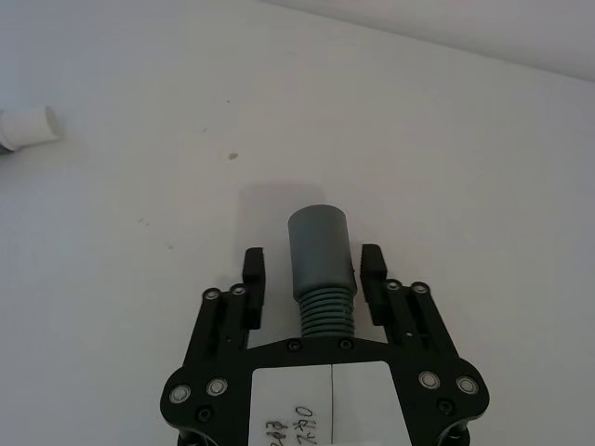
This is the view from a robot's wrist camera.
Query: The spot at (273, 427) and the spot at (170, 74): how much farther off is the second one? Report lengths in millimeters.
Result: 153
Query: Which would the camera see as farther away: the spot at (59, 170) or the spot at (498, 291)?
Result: spot at (59, 170)
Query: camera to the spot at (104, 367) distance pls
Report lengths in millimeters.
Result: 178
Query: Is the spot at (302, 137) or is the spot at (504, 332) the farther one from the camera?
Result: spot at (302, 137)
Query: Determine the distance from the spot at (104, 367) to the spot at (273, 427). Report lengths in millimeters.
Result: 121
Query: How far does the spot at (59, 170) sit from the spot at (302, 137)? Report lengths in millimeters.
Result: 147
